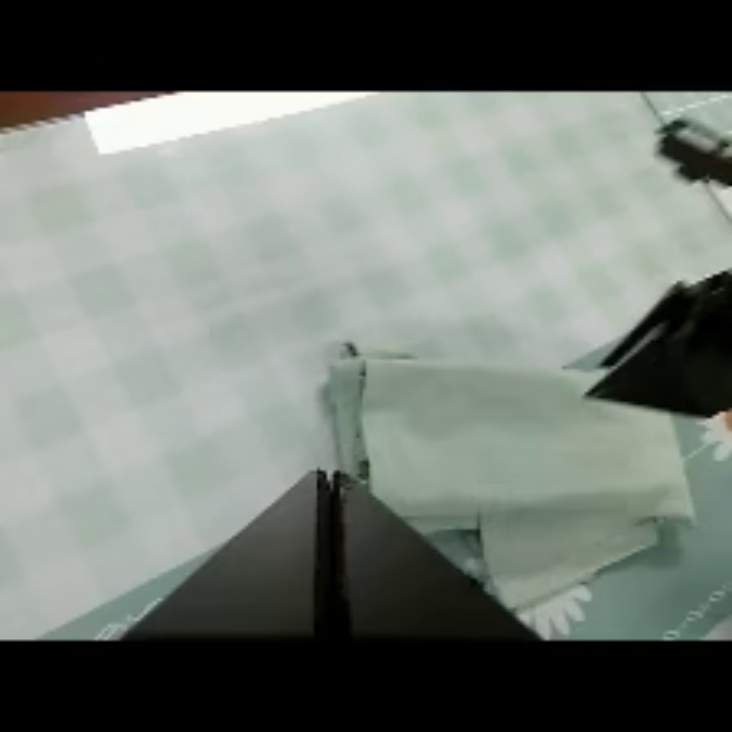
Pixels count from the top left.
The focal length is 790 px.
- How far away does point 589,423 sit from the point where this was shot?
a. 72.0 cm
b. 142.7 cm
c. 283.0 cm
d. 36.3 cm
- a.
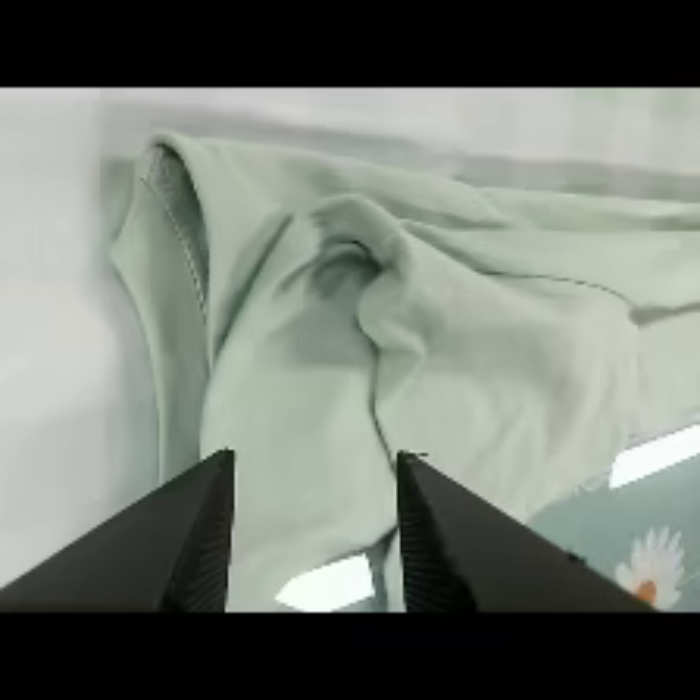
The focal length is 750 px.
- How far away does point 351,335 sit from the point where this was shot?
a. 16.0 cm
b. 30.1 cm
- b.
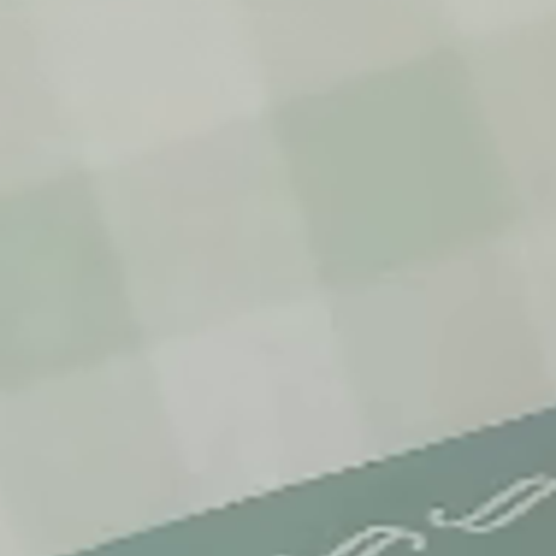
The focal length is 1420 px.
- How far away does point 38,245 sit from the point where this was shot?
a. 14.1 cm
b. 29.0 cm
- b.
